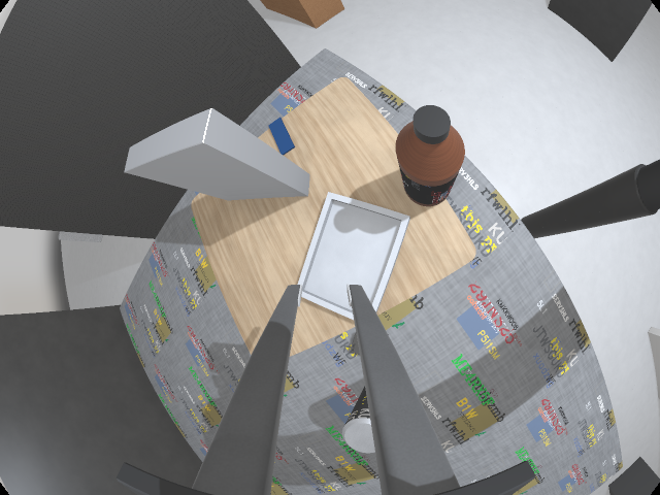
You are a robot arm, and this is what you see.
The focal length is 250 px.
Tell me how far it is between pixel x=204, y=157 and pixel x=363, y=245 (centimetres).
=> 23.2cm
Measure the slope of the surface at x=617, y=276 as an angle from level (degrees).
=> 0°
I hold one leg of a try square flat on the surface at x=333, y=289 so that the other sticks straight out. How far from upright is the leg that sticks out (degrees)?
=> 0°
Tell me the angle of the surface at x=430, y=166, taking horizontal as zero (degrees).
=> 58°
